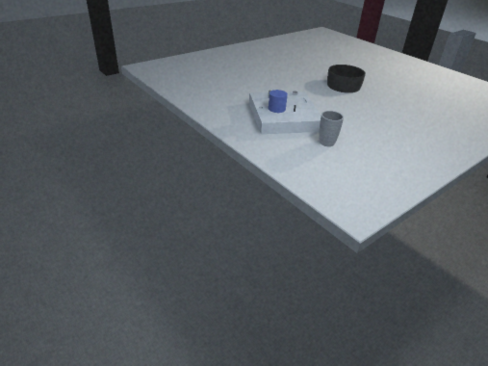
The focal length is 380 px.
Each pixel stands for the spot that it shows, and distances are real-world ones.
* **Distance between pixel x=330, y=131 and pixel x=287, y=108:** 7 inches
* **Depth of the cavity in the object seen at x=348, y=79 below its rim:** 2 inches
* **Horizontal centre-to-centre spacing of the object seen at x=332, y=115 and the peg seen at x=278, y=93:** 6 inches
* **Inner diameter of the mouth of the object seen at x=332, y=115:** 2 inches
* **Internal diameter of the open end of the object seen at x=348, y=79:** 4 inches
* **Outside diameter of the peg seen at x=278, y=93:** 2 inches
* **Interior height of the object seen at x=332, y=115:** 3 inches
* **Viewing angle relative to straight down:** 53 deg
